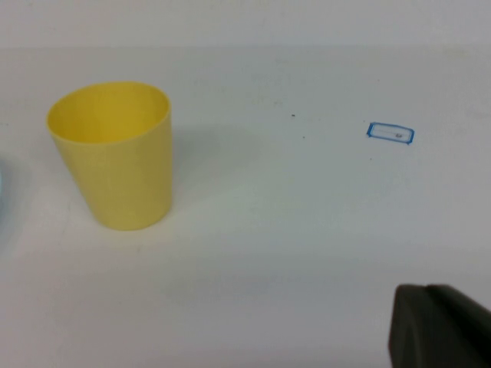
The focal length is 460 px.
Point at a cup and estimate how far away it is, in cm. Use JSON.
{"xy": [110, 128], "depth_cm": 33.8}
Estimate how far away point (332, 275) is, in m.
0.28
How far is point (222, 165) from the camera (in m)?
0.36
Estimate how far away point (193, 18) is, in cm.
52.8
